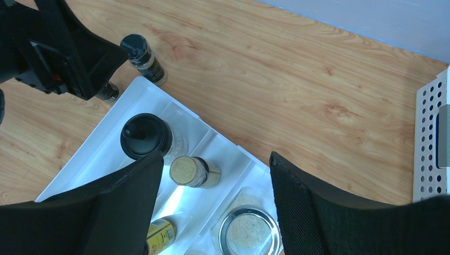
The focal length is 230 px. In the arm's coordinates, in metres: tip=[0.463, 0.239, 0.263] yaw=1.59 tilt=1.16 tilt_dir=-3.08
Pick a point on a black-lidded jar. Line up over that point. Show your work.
Black-lidded jar: pixel (143, 59)
Going straight down, the gripper lands at: (233, 178)
Offset right in the picture ≈ -0.128 m
Offset up in the picture ≈ 0.167 m
Picture right, in the arm's axes = (cos(yaw), sin(yaw)) = (cos(1.59), sin(1.59)) = (-0.019, 1.000)
Picture up, in the arm's axes = (-sin(yaw), cos(yaw)) = (-1.000, -0.019)
Move = offset right · picture right + offset up · picture up = -0.128 · (-0.019, 1.000) + 0.167 · (-1.000, -0.019) = (-0.165, -0.131) m
New position = tip + move = (0.463, 0.239) + (-0.165, -0.131) = (0.298, 0.108) m
Distance to move = √((-0.165)² + (-0.131)²) = 0.211 m
Already lined up (within 0.02 m)? 0.211 ≥ 0.02, so no
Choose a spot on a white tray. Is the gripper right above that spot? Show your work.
White tray: pixel (196, 205)
Going straight down, the gripper lands at: (233, 178)
Offset right in the picture ≈ -0.061 m
Offset up in the picture ≈ -0.042 m
Picture right, in the arm's axes = (cos(yaw), sin(yaw)) = (cos(1.59), sin(1.59)) = (-0.019, 1.000)
Picture up, in the arm's axes = (-sin(yaw), cos(yaw)) = (-1.000, -0.019)
Move = offset right · picture right + offset up · picture up = -0.061 · (-0.019, 1.000) + (-0.042) · (-1.000, -0.019) = (0.043, -0.060) m
New position = tip + move = (0.463, 0.239) + (0.043, -0.060) = (0.506, 0.179) m
Distance to move = √(0.043² + (-0.060)²) = 0.074 m
Lined up (within 0.02 m)? 0.074 ≥ 0.02, so no
